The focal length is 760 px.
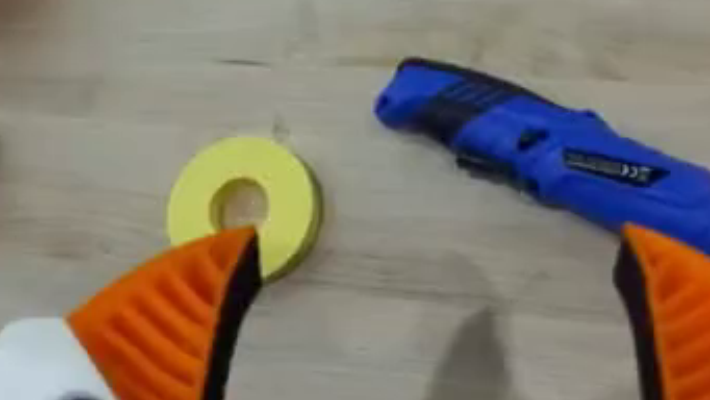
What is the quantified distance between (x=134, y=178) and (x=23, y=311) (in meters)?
0.105

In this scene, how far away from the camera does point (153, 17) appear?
0.517 metres

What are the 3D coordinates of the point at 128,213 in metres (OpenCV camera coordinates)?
(-0.139, 0.008, 0.482)

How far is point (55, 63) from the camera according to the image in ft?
1.732

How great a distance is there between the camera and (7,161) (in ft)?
1.694

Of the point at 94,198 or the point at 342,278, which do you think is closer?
the point at 342,278

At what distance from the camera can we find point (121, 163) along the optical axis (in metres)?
0.493

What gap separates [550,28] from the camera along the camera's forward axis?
43.9 cm

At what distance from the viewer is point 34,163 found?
51.0 cm

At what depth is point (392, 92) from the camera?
420 millimetres

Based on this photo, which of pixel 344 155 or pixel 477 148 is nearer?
pixel 477 148

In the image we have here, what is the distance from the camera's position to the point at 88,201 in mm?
492

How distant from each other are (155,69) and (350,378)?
0.238m

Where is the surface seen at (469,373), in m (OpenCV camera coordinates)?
(0.061, 0.093, 0.401)

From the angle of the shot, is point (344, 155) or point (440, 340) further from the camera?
point (344, 155)

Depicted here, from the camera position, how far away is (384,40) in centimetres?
46.6

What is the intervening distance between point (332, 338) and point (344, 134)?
121 millimetres

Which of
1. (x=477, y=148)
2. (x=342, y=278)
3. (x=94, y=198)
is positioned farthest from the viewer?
(x=94, y=198)

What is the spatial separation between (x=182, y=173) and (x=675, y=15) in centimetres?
30.1

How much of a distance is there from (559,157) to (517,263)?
0.220ft

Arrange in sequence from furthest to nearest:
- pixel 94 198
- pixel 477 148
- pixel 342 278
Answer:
pixel 94 198 → pixel 342 278 → pixel 477 148

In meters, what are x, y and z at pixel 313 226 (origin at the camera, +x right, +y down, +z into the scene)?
(-0.023, 0.015, 0.435)

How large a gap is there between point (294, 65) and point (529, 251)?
0.187 meters
